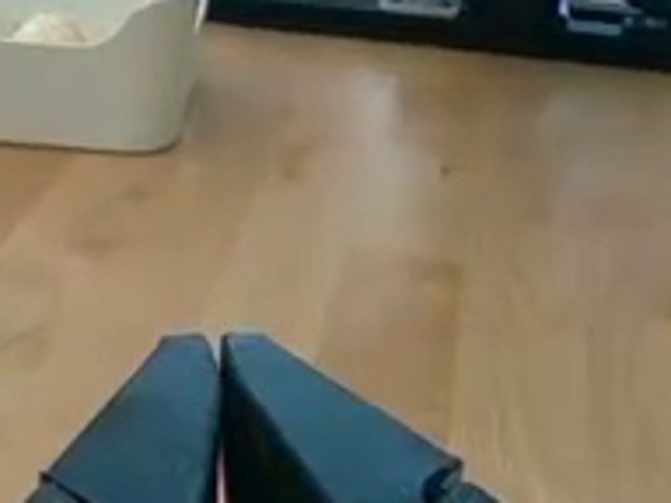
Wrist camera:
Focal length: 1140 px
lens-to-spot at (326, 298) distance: 45 cm.
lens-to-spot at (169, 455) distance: 8 cm.
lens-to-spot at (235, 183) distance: 53 cm.
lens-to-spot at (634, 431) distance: 40 cm.
